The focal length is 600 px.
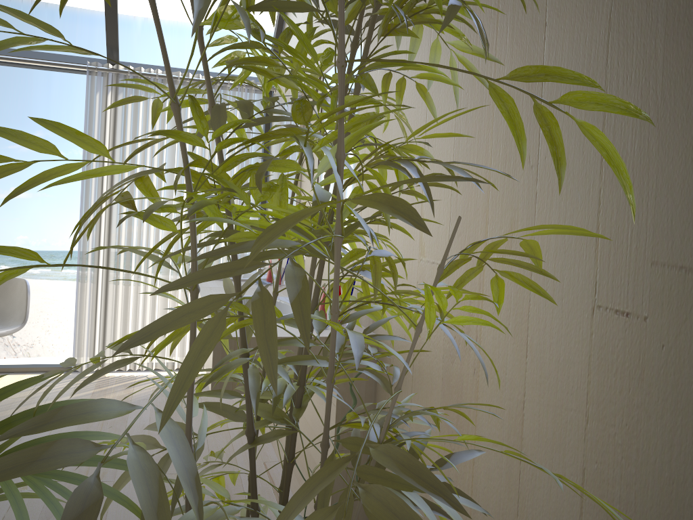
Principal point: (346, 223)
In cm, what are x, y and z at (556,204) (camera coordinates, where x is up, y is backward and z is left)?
(4, -109, -38)

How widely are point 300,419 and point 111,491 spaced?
70.6 inches

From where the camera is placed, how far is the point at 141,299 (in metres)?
4.14

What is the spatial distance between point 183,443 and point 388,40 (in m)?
1.74

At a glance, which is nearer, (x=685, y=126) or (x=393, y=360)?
(x=685, y=126)

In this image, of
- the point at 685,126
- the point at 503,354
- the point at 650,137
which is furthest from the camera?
the point at 503,354

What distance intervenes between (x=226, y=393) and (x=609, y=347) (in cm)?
59

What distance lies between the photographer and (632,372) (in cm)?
89

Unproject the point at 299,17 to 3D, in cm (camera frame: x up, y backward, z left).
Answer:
(123, -358, 28)

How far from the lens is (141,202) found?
162 inches

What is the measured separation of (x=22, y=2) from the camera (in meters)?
13.0

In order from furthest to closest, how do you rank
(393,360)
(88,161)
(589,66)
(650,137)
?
(393,360) → (589,66) → (650,137) → (88,161)

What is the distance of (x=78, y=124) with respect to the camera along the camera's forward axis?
44.3 ft

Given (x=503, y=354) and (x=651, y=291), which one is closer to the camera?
(x=651, y=291)

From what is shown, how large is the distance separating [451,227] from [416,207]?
0.23 meters

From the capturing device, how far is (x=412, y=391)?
1678 mm

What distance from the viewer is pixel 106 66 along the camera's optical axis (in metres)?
4.02

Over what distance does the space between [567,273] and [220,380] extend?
61cm

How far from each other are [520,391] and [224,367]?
0.70 meters

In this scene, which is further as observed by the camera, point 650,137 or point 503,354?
point 503,354

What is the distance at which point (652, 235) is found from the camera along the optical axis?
0.87m

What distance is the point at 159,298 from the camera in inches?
165

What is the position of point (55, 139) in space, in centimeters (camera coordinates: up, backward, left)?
(188, -1335, 649)
